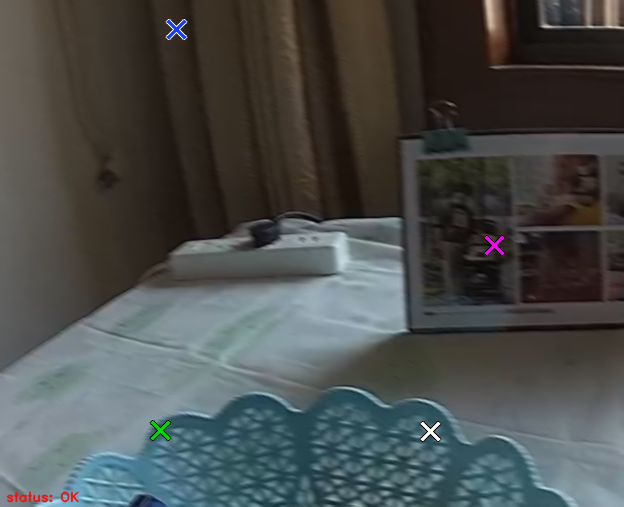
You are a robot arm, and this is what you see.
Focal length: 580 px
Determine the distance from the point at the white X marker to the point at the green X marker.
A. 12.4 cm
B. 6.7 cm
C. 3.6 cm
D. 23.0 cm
A.
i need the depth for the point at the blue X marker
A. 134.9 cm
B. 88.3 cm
B.
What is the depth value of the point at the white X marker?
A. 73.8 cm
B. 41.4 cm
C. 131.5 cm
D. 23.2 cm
D.
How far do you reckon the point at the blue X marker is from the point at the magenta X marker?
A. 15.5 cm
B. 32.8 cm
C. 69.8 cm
C.
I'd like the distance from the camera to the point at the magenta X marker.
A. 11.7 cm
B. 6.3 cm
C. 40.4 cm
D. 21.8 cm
C.
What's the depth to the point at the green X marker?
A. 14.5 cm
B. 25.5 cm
B.
